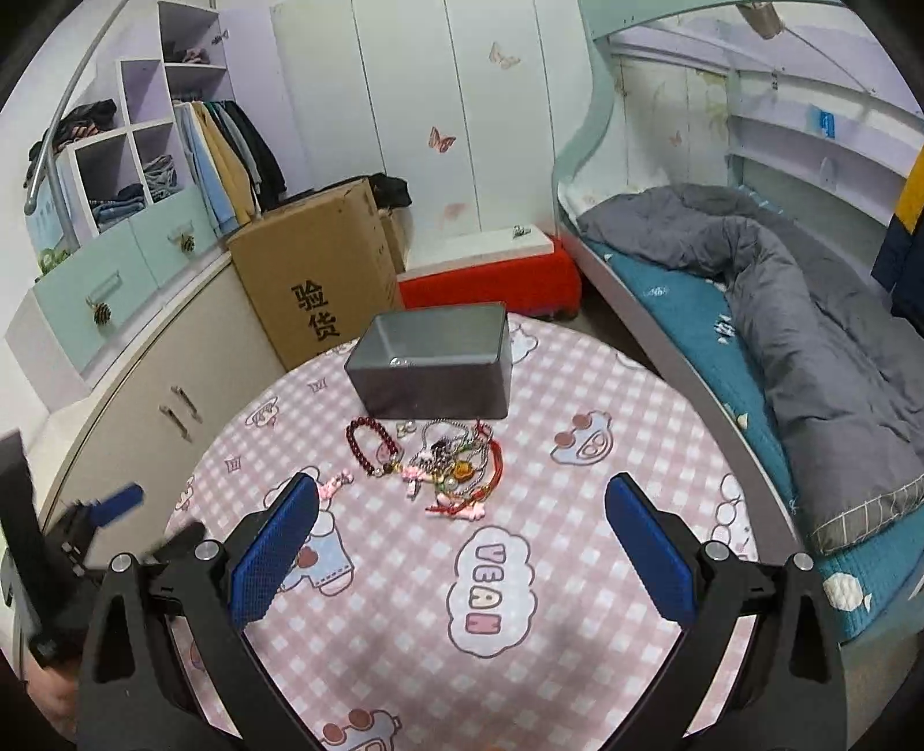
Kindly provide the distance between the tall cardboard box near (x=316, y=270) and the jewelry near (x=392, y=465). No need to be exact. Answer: The distance is about 88 cm.
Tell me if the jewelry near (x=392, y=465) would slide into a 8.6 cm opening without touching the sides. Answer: Yes.
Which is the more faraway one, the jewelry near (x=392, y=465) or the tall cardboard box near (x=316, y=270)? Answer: the tall cardboard box
